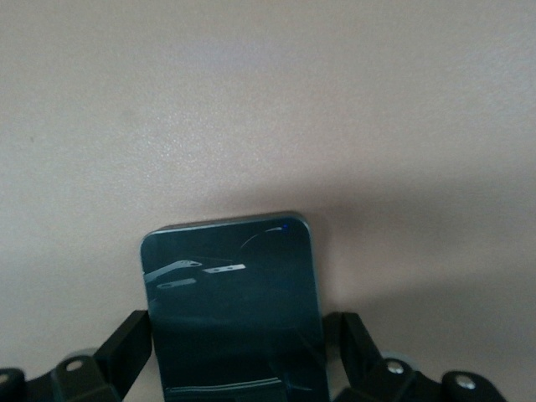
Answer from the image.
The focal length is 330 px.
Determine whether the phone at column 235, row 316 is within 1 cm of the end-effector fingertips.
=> Nope
